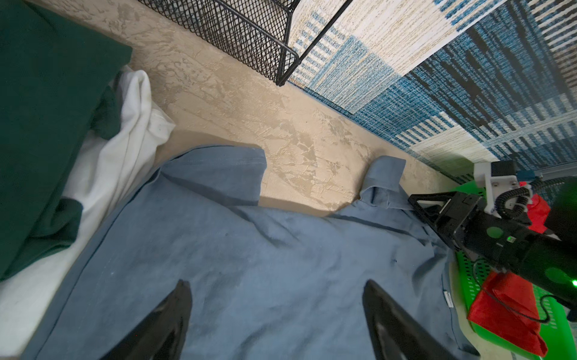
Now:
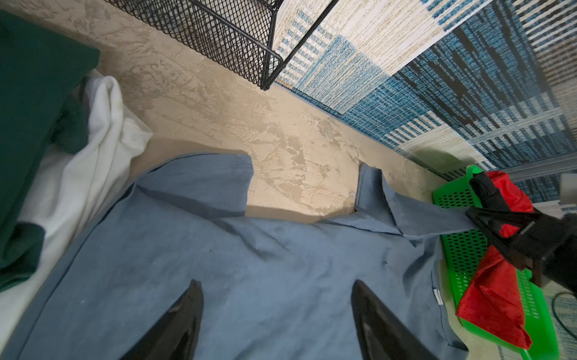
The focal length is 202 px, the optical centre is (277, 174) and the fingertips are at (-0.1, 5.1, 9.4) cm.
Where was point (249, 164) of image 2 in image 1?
[262, 158]
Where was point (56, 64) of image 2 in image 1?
[96, 59]
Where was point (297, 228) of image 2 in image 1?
[308, 220]
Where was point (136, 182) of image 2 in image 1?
[160, 168]
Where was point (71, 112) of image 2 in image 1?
[108, 102]
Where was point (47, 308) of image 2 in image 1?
[83, 275]
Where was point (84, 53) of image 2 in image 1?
[120, 49]
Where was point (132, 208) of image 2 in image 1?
[156, 192]
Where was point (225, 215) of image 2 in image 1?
[240, 204]
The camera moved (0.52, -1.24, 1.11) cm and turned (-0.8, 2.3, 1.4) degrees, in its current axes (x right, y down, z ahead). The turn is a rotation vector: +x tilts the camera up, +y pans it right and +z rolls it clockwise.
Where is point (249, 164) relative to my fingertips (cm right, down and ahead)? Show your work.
Same point in image 1: (262, 158)
Lens distortion: small
With the camera's turn undone = (262, 158) rotated by (0.8, -2.3, -1.4) degrees = (253, 156)
Shift in y = 156 - 164 = -8 px, too small to triangulate
Depth ≈ 26.5 cm
Right of the camera ≈ -3.8 cm
Down from the camera ≈ -1.2 cm
From the fingertips = (right, down, depth) - fingertips = (-3.8, -1.2, 26.5) - (-0.1, 5.1, 9.4) = (-3.7, -6.3, 17.1) cm
Between the fingers? no
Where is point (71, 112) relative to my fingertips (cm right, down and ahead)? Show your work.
Same point in image 1: (108, 102)
Lens distortion: small
With the camera's turn undone = (108, 102) rotated by (0.8, -2.3, -1.4) degrees = (91, 101)
Shift in x = 91 - 71 = 20 px
Pixels from centre = 91 - 277 = -186 px
Depth = (focal length * move right - pixels from centre * move ahead) / shift = (202 * 0.52 - (-186) * 1.11) / 20 = (105.04 - (-206.46)) / 20 = 311.5 / 20 = 15.6 cm
Right of the camera ≈ -16.0 cm
Down from the camera ≈ -4.5 cm
From the fingertips = (right, down, depth) - fingertips = (-16.0, -4.5, 15.6) - (-0.1, 5.1, 9.4) = (-15.9, -9.6, 6.2) cm
Between the fingers? no
